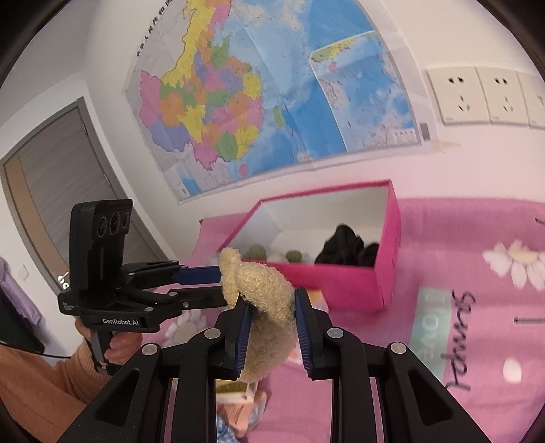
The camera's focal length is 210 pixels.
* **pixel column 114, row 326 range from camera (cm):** 11
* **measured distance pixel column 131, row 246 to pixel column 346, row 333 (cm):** 161
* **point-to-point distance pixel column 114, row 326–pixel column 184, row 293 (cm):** 7
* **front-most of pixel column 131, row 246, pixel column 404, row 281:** pixel column 404, row 281
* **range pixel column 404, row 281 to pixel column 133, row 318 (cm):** 31
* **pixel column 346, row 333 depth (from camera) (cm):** 7
